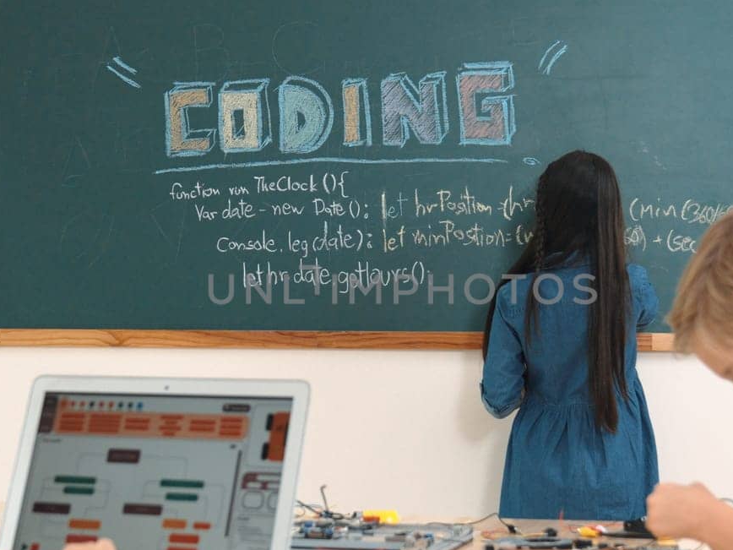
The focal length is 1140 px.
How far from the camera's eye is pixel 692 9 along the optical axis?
125 inches

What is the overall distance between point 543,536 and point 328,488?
151 cm

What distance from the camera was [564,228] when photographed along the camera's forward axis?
2.83m

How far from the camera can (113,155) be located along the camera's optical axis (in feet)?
11.0

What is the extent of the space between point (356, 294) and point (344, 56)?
2.26 ft

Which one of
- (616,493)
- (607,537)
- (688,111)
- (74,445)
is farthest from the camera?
(688,111)

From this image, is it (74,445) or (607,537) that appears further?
(607,537)

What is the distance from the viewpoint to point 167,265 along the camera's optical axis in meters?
3.33

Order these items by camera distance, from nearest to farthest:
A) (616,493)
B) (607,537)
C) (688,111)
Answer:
(607,537) → (616,493) → (688,111)

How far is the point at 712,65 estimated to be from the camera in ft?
10.4

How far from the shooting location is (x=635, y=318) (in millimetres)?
2794

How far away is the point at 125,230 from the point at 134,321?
27cm

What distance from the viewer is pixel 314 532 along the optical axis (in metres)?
1.84

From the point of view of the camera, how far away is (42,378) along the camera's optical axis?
1.54m

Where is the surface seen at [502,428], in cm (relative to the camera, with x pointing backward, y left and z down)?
(-320, -39, 43)

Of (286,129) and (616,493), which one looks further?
(286,129)

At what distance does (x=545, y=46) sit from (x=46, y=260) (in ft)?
5.16

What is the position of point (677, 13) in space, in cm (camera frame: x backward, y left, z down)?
(-319, -88, -74)

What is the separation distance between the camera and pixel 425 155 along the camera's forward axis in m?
3.25

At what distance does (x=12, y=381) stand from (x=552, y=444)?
1635 mm

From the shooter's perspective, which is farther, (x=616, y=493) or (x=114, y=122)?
(x=114, y=122)

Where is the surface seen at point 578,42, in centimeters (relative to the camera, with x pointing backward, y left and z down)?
(-320, -60, -66)

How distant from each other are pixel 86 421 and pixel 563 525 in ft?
2.93
